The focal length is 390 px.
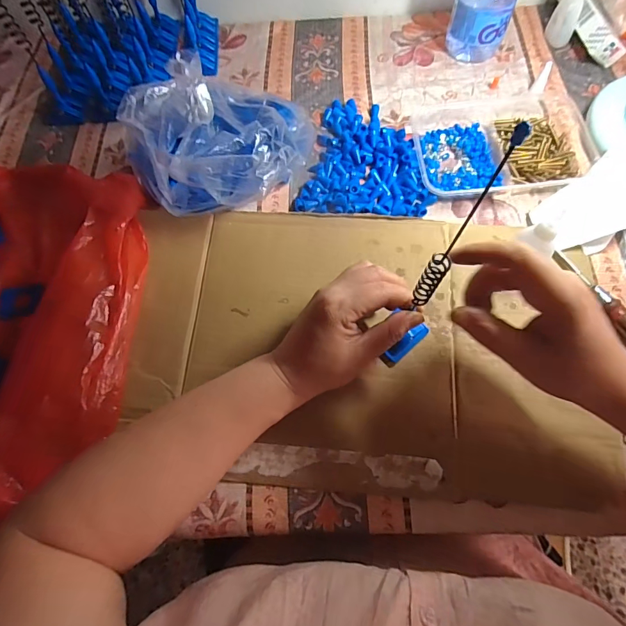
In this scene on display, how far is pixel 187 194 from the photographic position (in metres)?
0.37

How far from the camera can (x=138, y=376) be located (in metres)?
0.34

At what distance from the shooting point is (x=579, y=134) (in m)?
0.42

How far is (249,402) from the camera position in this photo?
287 mm

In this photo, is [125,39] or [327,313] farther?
[125,39]

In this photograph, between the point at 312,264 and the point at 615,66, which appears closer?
the point at 312,264

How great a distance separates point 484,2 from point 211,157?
37.8 centimetres

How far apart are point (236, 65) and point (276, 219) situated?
0.821ft

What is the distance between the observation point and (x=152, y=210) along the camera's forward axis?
1.310 ft

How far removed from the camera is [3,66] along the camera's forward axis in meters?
0.54

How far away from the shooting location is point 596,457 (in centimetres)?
30.8

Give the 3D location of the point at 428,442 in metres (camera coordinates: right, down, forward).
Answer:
(0.093, 0.104, 0.315)

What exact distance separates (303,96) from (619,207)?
35.2 centimetres

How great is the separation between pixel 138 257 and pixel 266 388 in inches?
7.49

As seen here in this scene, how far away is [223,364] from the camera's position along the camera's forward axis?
1.157 feet

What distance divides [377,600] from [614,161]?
0.42 m

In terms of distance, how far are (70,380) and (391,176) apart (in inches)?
13.78

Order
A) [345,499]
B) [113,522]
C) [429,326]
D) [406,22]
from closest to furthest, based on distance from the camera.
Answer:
[113,522]
[345,499]
[429,326]
[406,22]

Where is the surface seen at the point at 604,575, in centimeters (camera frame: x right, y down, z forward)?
(67.7, 61.0, 91.2)

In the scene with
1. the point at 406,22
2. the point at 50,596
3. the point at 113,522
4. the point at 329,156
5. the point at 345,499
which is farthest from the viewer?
the point at 406,22

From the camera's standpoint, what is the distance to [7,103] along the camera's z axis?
1.634ft

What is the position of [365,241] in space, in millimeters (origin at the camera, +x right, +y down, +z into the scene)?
(52, -70, 384)

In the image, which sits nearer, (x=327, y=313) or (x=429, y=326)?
(x=327, y=313)
